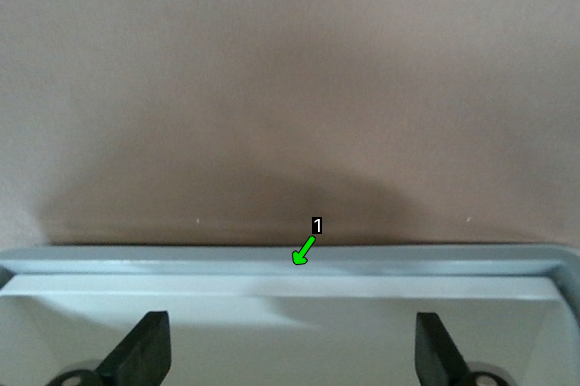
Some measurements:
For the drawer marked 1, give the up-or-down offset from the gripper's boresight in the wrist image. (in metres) up by 0.023 meters
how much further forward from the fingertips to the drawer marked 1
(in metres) approx. 0.022 meters
